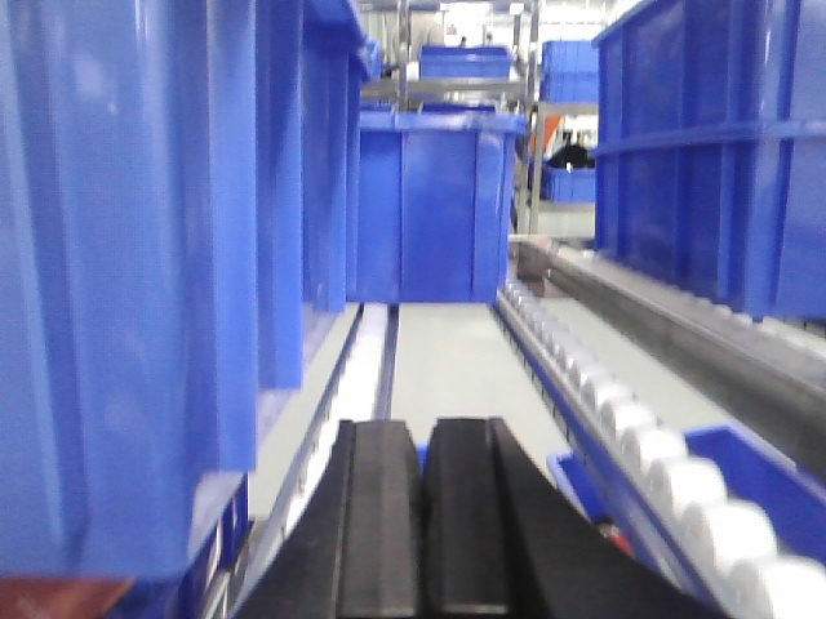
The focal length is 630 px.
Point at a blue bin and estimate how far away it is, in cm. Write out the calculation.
Pixel: (436, 170)
Endpoints: (430, 300), (443, 114)
Size in pixels = sqrt((443 - 430)^2 + (300 - 114)^2) = 186 px
Real size: about 17.3 cm
Distance = focal length * real size / size in pixels = 630 * 17.3 / 186 = 58.6 cm
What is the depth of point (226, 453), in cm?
20.8
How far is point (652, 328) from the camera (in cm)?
56.6
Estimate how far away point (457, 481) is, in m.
0.092
